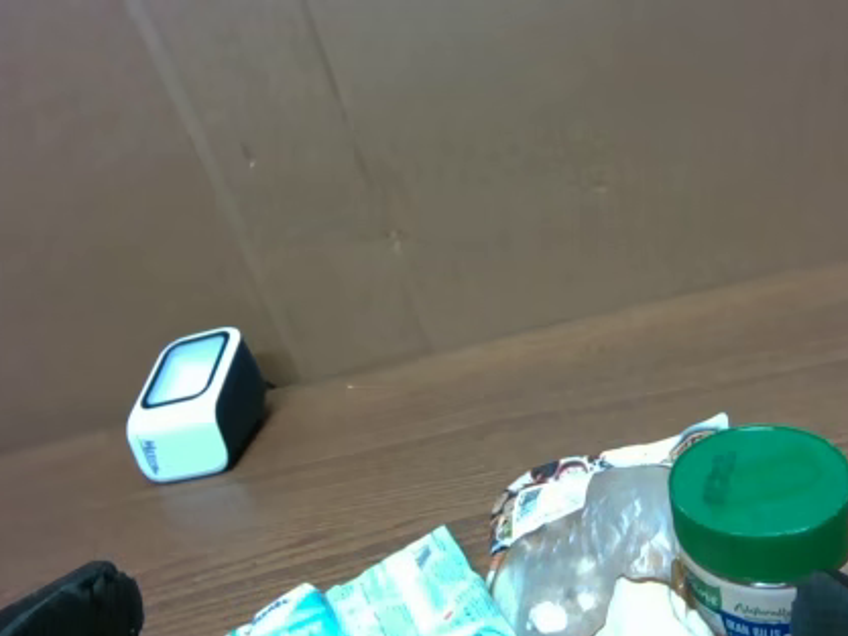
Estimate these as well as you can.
the green lid L/R: Right
TCP vertical move in camera frame for the teal packet at pixel (428, 628): Down
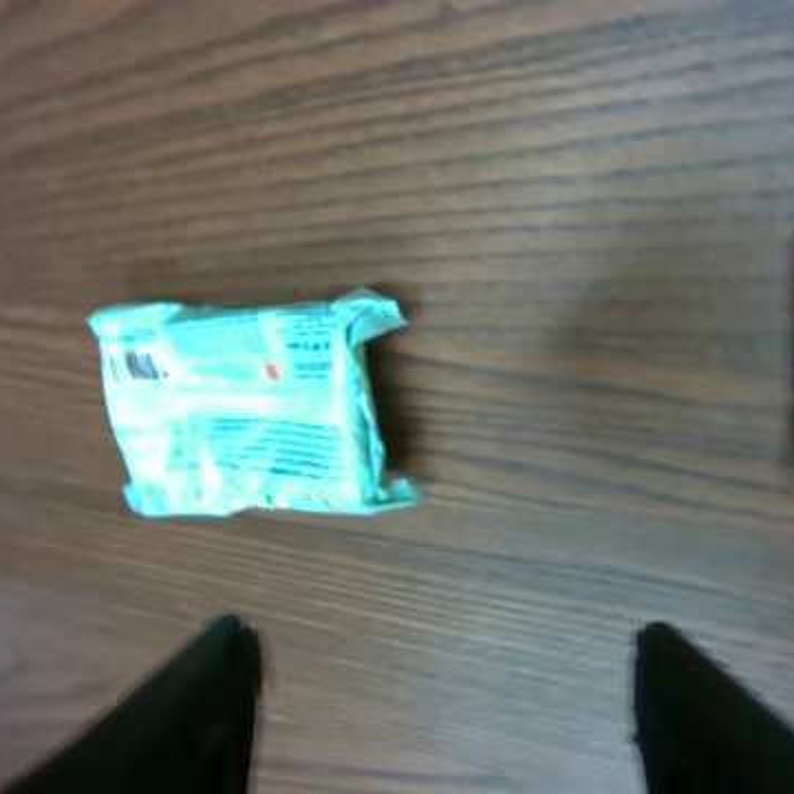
the teal packet at pixel (237, 389) L/R: Left
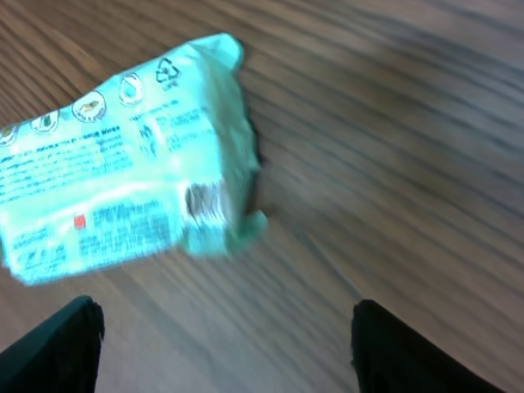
the teal packet L/R: Left
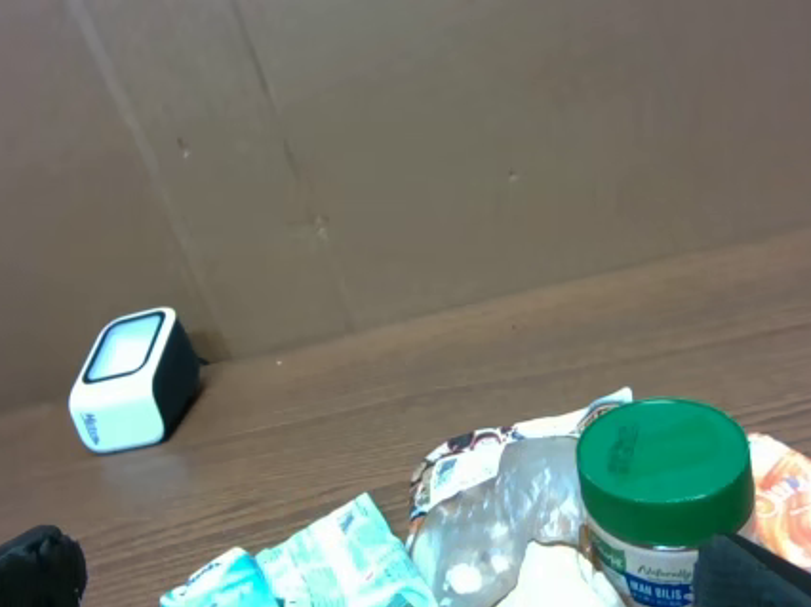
the green lid L/R: Right
